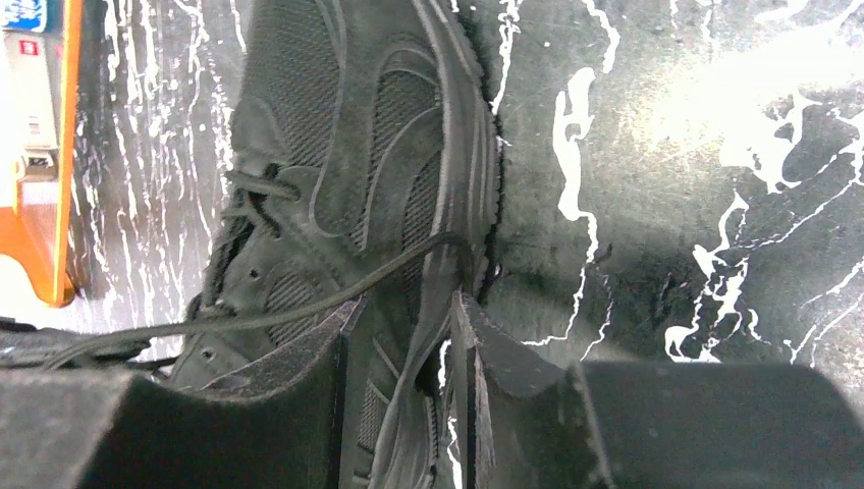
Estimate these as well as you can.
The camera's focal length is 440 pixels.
Question: Report the distance the shoe at pixel [364, 173] lies ahead of the fingertips along the gripper's heading. Give it in mm.
Answer: Around 33 millimetres forward.

Question: I need to line up with the thin black shoelace at pixel [217, 325]. How far sideways? Give it in mm.
Answer: 64 millimetres to the left, approximately.

Question: Sideways move to line up with the shoe at pixel [364, 173], please. Give it in mm.
Answer: I'd say 15 millimetres to the left.

